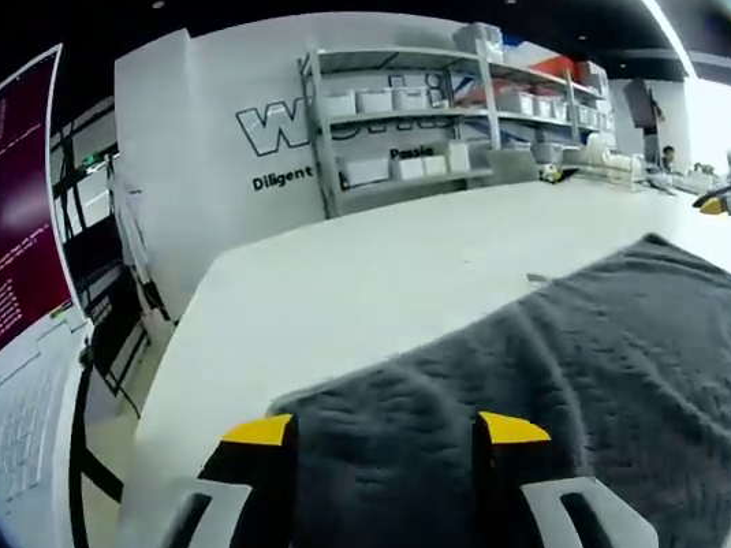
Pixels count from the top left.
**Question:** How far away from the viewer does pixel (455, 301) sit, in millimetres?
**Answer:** Roughly 330mm

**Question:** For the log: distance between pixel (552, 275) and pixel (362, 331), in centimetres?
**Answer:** Roughly 26.7cm

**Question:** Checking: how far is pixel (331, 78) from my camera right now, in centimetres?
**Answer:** Roughly 221.0cm

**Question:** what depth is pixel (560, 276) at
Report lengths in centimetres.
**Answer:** Roughly 32.7cm

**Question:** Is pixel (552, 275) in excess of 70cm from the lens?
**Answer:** No

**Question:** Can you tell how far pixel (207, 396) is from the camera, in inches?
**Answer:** Roughly 9.7in

